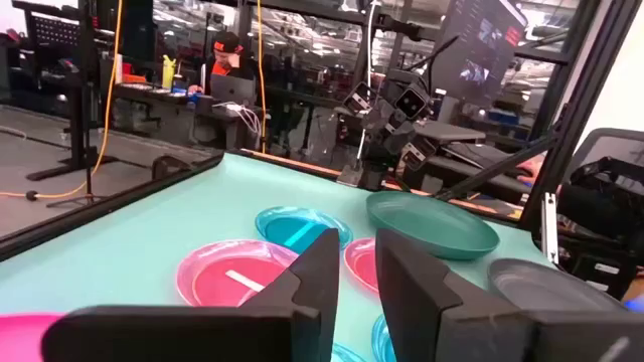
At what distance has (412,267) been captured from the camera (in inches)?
2.99

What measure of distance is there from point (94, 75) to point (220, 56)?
821 mm

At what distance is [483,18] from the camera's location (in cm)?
100.4

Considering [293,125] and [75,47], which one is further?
[293,125]

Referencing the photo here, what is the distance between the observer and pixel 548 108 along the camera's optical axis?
2946 millimetres

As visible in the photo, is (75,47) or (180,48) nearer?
(75,47)

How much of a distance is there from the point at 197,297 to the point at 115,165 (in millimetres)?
2931

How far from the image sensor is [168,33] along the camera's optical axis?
328.8cm

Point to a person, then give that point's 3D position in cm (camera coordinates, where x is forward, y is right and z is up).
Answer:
[226, 62], at (202.8, -61.2, 76.1)

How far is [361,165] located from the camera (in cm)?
76.0

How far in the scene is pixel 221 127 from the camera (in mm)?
2182

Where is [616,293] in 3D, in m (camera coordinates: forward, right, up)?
(0.712, 0.643, -0.240)

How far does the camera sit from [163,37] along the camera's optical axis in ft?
10.85

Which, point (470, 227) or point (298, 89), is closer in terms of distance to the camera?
point (470, 227)

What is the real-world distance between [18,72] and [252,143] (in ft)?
5.24

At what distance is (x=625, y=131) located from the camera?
103.2 cm

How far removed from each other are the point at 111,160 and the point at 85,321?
10.911 ft

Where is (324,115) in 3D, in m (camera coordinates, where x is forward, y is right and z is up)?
(3.346, -0.003, 0.712)
